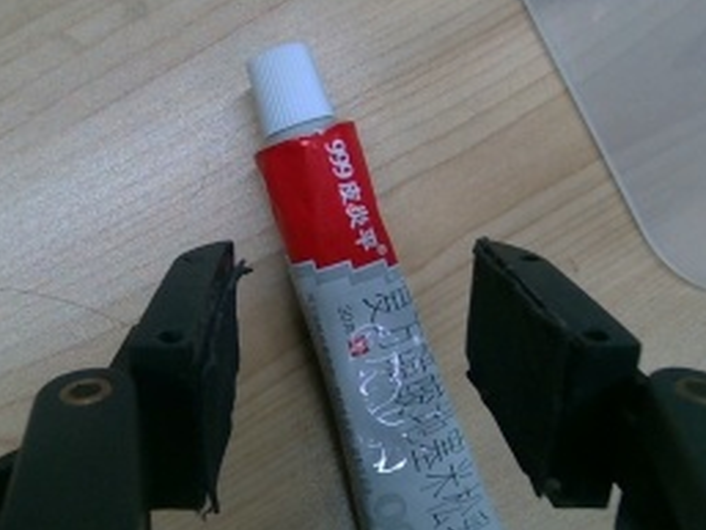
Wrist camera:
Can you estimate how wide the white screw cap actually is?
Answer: 1.3 centimetres
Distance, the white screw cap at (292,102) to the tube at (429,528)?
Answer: 9.2 centimetres
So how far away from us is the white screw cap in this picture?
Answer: 11.9 centimetres
